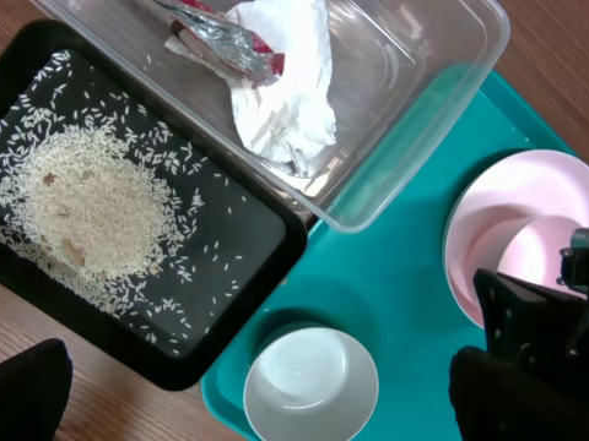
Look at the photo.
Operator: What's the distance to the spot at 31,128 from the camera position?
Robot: Approximately 310 mm.
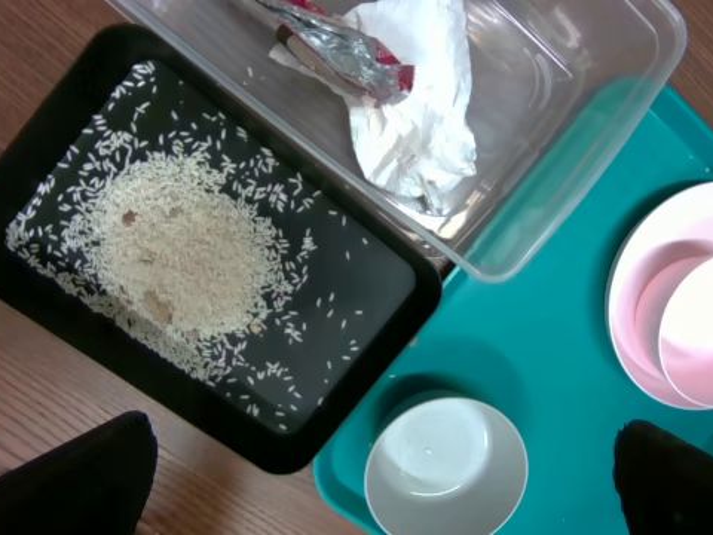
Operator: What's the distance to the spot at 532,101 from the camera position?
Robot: Approximately 348 mm.
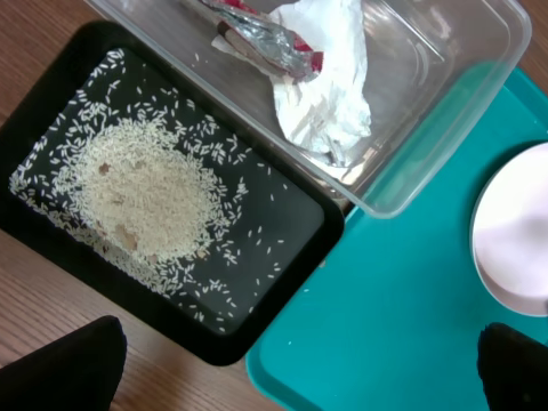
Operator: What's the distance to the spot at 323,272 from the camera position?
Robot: Approximately 374 mm.
